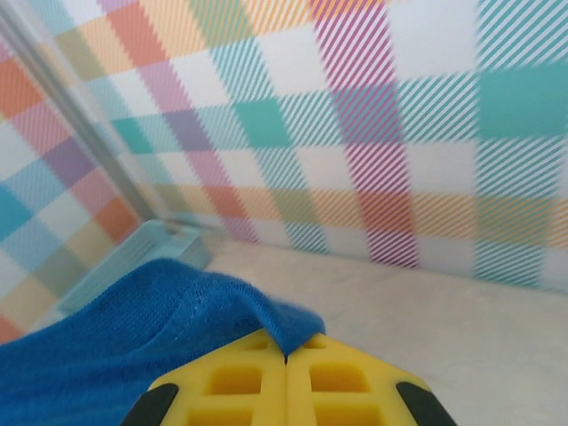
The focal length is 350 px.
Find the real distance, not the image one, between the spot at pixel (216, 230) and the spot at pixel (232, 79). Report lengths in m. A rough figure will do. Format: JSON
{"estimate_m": 0.42}
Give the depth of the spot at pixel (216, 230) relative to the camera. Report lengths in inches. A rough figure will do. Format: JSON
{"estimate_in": 34}
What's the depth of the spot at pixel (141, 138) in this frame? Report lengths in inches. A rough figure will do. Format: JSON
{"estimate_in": 29}
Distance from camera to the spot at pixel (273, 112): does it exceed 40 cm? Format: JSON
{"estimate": true}
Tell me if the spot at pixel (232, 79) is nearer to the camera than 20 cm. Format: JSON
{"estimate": false}
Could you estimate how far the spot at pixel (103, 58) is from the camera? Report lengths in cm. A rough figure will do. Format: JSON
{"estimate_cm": 63}
